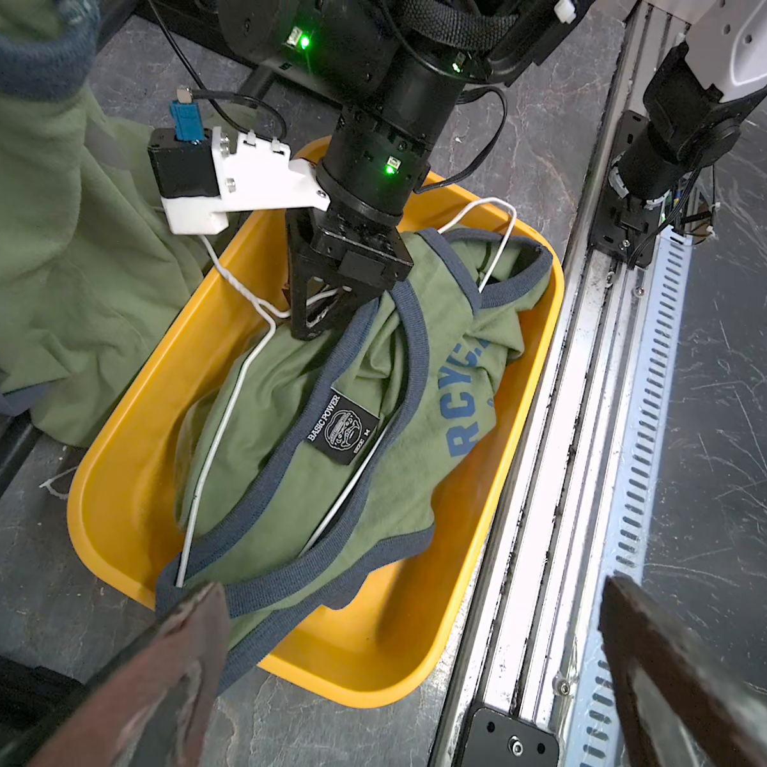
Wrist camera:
- How much more forward travel do the fingers need to be level with the small bin located at (x=360, y=653)?
- about 12.2 cm
- Tell me whether the small bin located at (x=360, y=653) sits left of the fingers. Return a boolean.
- true
